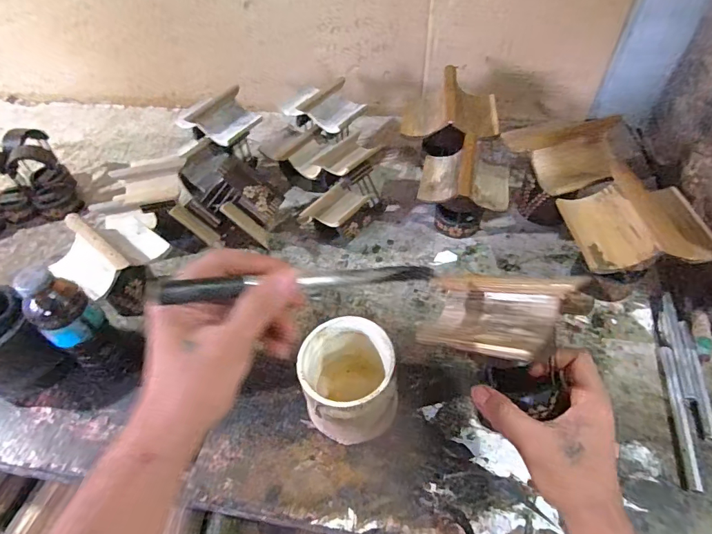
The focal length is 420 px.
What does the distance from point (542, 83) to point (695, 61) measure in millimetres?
223

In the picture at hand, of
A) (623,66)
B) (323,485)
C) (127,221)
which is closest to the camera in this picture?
(323,485)

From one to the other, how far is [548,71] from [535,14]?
0.104 m

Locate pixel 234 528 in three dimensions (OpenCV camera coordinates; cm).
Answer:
(-22.4, 48.4, 78.0)

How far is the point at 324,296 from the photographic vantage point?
0.607 m

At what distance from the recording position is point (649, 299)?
56.4 cm

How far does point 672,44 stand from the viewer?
68.3 centimetres

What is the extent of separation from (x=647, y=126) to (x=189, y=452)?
0.881 m

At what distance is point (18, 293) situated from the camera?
0.399 m

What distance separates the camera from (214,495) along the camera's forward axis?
44.7cm

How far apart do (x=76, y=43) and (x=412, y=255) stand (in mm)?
854

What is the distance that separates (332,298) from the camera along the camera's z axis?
0.607 meters

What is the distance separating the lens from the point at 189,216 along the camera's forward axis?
61.4 cm

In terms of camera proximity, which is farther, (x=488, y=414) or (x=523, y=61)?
(x=523, y=61)

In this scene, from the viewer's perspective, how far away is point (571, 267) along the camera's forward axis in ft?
2.000

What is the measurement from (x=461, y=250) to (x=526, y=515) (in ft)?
1.160

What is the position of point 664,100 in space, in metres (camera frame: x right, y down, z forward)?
(0.526, -0.284, 0.718)

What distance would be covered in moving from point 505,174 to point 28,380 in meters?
0.672

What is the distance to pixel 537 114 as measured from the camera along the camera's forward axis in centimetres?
82.1

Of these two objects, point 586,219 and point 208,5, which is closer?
point 586,219

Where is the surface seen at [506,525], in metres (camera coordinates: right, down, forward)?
(0.148, 0.255, 0.416)

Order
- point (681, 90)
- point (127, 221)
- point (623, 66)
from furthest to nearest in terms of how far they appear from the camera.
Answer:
1. point (623, 66)
2. point (681, 90)
3. point (127, 221)

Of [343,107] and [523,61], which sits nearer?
[343,107]
